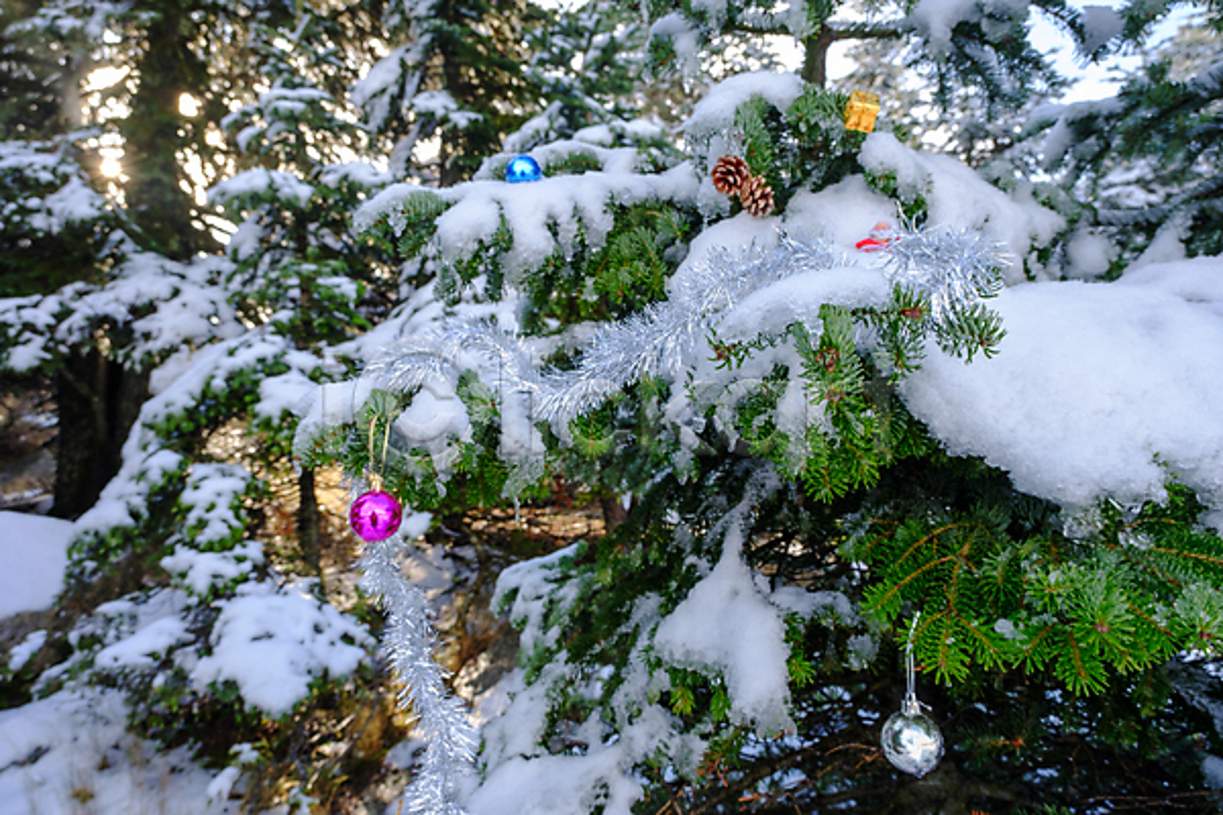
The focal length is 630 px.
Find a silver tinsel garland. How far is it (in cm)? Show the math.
Location: (681, 320)
Edge pixels: (382, 388), (999, 253)
Span in the image = √((999 - 382)² + (388 - 253)²) = 632 px
Physical span ≈ 58.0 cm
Distance = focal length · physical span / span in the image = 630 · 58.0 / 632 = 57.8 cm
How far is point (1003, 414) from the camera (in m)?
0.50
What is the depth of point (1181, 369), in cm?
49.0
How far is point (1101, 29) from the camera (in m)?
0.80
